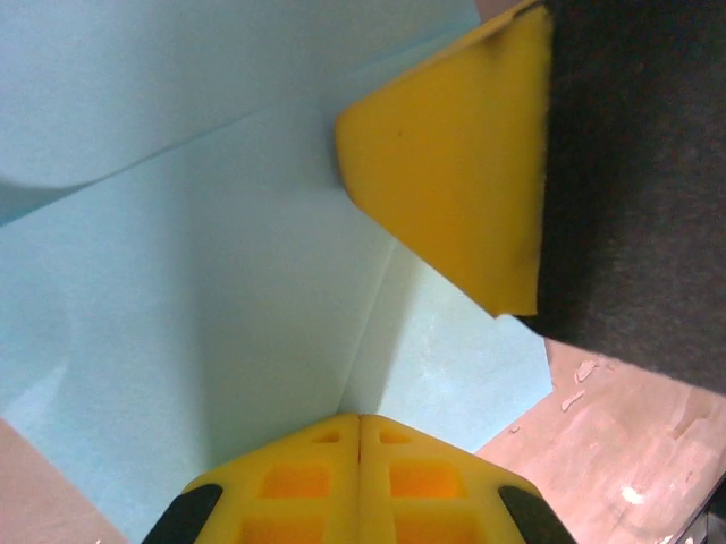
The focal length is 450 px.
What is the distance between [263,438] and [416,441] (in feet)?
0.094

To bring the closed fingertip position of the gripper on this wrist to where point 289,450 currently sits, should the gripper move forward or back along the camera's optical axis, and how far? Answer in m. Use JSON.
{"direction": "back", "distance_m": 0.019}

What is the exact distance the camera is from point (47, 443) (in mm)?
65

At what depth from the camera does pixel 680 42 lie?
0.036 metres

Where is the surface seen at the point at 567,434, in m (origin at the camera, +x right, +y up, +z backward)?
(0.067, -0.050, -0.140)

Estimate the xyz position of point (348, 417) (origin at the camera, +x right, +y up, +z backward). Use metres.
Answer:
(-0.001, -0.028, -0.089)

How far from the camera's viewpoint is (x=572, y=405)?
13.7 cm

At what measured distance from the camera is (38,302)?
0.197 feet

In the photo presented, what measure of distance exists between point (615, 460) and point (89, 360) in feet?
0.574

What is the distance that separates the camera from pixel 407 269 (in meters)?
0.091

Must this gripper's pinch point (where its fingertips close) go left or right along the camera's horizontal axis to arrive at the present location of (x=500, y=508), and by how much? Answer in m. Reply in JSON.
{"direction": "right", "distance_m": 0.019}

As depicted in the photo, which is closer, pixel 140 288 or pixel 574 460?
pixel 140 288

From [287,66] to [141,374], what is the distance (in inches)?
2.10

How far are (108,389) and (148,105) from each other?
0.042 metres

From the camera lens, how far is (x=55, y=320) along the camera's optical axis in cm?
6.2

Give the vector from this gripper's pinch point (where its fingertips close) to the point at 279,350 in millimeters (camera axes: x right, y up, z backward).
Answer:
(-15, 21, 13)

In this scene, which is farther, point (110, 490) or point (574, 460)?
point (574, 460)

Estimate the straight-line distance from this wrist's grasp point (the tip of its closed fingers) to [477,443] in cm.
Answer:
4.1

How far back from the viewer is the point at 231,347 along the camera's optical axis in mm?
76

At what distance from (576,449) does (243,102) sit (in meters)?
0.146

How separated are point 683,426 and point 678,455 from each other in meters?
0.015

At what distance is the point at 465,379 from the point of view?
0.109 meters

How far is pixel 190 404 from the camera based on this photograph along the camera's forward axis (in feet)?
0.245

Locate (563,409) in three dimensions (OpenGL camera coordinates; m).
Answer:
(0.063, -0.041, -0.135)

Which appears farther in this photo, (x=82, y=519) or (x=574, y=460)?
(x=574, y=460)
